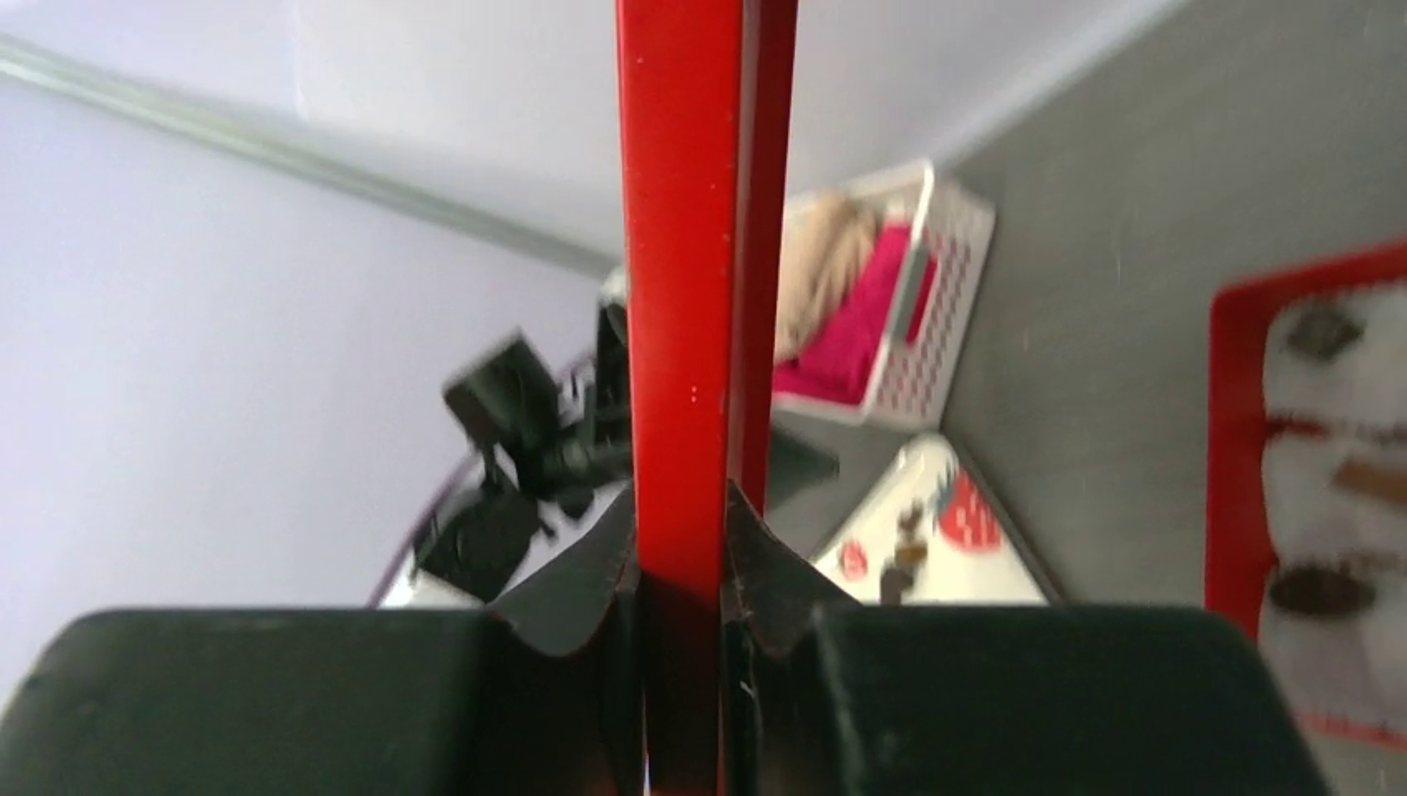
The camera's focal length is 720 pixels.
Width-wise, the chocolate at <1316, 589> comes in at 2.4 centimeters.
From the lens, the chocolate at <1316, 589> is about 32.4 centimeters away.
